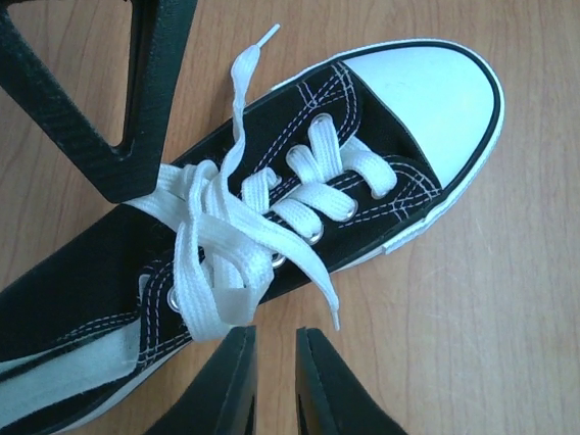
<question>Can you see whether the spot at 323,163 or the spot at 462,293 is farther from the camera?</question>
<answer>spot at 462,293</answer>
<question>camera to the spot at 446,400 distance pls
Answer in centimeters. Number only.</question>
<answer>17.8</answer>
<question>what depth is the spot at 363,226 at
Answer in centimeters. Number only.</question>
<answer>16.0</answer>
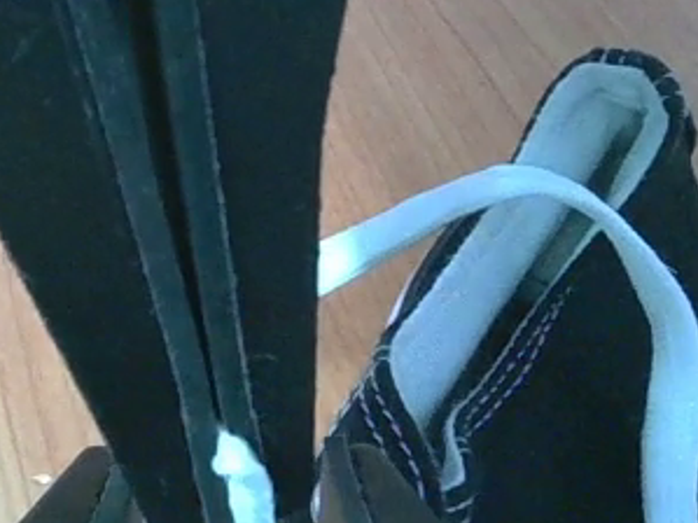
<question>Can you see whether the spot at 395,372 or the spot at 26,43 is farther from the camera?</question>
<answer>spot at 395,372</answer>
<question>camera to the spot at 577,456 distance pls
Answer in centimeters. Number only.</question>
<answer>16.6</answer>
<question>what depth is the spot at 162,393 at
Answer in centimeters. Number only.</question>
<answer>6.4</answer>
